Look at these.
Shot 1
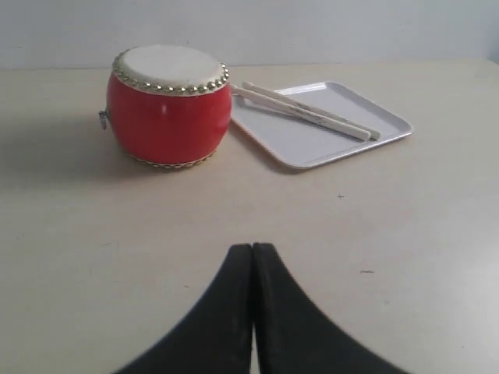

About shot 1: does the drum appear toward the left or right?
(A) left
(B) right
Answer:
A
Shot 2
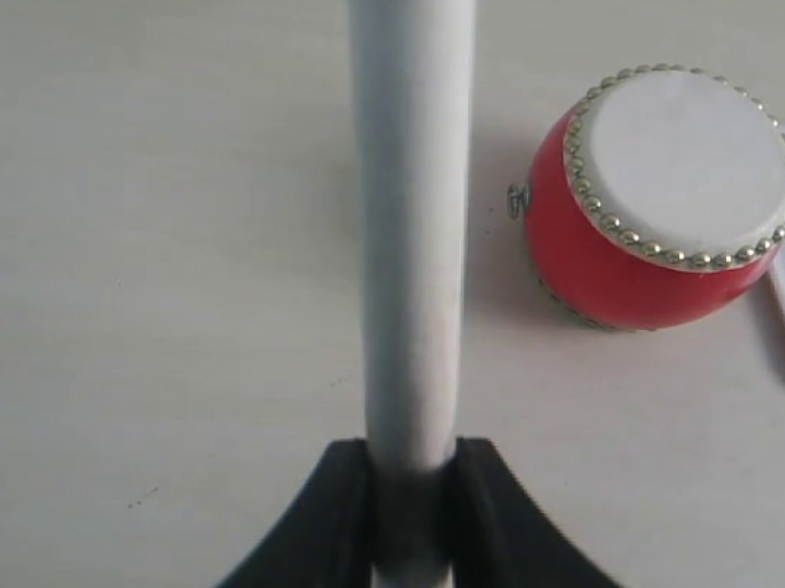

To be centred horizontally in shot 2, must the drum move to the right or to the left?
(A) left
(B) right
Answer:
A
